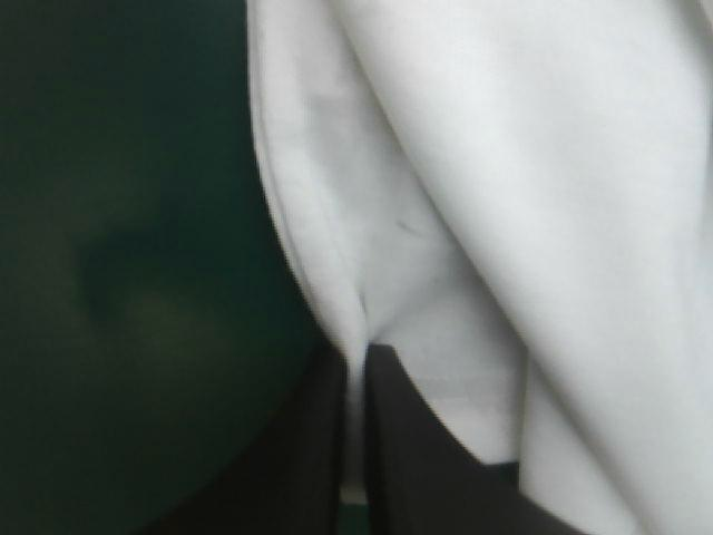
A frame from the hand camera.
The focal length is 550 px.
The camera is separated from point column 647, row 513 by 12 cm.
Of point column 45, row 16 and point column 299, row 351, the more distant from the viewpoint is point column 299, row 351.
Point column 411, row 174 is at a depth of 11 cm.
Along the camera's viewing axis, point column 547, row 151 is 10 cm out.
